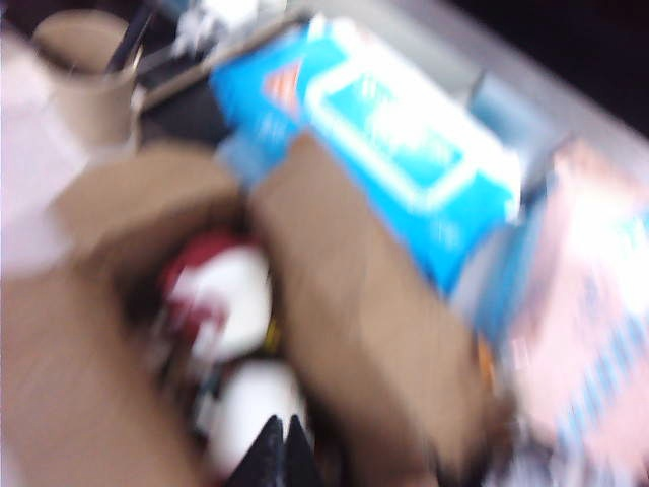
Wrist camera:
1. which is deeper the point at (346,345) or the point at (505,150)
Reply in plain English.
The point at (505,150) is more distant.
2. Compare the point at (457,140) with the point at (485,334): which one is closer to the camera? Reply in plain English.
The point at (485,334) is closest.
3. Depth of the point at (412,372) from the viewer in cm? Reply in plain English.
Looks like 23.9 cm.
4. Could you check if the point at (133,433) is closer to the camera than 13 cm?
no
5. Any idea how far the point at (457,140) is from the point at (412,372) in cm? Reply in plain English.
Best guess: 15.9 cm.
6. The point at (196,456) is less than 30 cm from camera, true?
yes
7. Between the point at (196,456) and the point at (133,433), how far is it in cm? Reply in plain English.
Looks like 3.6 cm.
